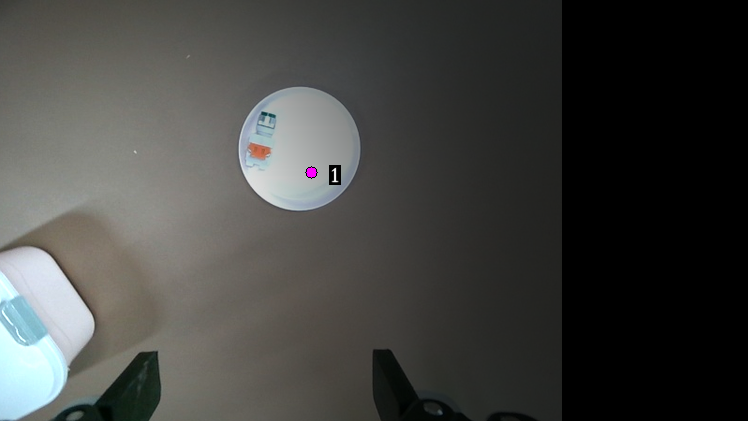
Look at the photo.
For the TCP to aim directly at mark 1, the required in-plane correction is 0.05 meters to the right and 0.10 meters up.
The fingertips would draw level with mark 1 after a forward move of 0.42 meters.
